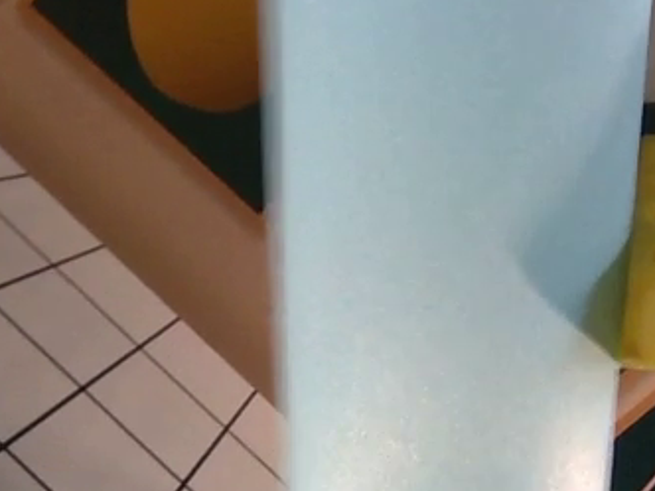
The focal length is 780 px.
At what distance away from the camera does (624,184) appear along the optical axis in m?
0.155

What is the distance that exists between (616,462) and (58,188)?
607mm

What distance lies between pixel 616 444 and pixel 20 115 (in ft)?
2.196

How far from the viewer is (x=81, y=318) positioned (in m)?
0.614

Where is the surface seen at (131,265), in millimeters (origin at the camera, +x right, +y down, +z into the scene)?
(-198, 20, 779)

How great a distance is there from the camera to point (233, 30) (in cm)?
74.8

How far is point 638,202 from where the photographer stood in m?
0.163

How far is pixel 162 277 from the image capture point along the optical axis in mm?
786

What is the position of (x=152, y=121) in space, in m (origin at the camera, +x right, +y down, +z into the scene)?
(-0.172, -0.121, 0.770)

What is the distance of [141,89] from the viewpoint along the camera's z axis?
0.768 meters

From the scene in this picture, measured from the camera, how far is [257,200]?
78.0 centimetres

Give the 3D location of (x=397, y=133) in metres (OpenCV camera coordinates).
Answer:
(0.010, -0.016, 0.112)

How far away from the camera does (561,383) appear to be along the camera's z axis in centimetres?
14.9

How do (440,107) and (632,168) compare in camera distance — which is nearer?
(440,107)

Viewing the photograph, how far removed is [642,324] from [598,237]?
0.018m

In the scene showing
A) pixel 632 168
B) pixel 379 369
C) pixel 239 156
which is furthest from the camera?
pixel 239 156

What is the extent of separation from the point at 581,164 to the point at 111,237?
687 mm

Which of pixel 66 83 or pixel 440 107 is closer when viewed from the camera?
pixel 440 107

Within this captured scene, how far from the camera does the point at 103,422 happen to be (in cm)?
53.6

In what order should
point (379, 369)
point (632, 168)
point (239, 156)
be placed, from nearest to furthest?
point (379, 369) → point (632, 168) → point (239, 156)

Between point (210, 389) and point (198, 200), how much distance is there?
200mm
